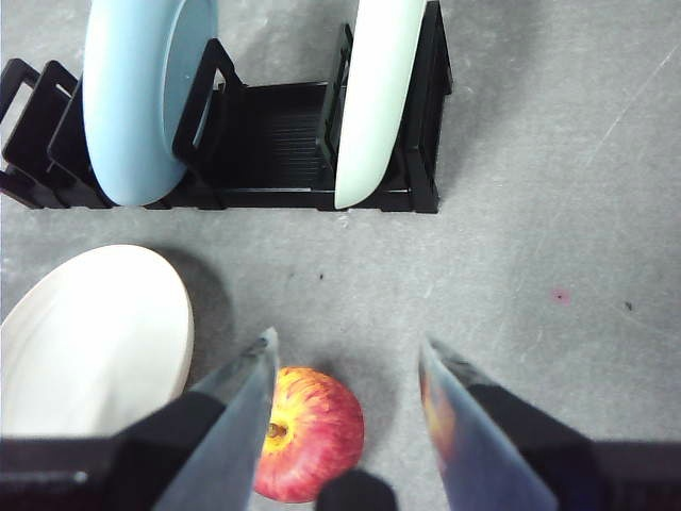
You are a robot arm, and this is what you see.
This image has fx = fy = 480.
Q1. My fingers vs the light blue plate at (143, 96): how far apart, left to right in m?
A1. 0.117 m left

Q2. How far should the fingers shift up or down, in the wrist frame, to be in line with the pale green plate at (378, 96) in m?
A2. 0.061 m up

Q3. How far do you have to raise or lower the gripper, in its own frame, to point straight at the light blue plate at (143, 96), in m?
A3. 0.057 m up

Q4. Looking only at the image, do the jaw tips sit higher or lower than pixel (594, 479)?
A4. higher

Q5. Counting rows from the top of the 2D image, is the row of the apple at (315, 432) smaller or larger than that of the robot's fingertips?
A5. larger

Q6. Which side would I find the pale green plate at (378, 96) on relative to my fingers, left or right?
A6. right

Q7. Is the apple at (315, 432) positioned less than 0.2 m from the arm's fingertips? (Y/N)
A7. Y

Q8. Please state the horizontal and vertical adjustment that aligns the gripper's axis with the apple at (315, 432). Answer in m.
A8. 0.017 m left and 0.099 m down

